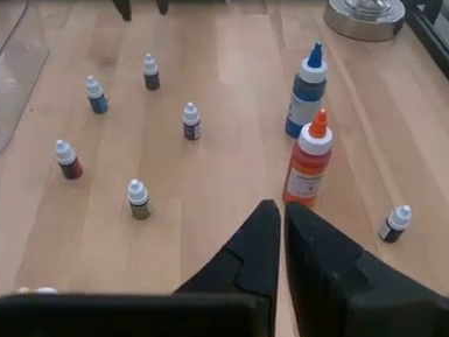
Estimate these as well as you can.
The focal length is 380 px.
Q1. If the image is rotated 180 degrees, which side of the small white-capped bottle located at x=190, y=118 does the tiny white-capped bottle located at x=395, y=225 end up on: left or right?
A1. Left.

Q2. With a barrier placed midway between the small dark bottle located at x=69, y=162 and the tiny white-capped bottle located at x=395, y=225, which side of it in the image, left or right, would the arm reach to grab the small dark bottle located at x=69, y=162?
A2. Left.

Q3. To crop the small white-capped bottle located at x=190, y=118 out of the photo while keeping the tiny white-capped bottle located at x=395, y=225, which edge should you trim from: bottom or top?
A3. Top.

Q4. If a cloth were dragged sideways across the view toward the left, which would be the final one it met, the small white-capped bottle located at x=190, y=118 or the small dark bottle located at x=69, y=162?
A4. The small dark bottle.

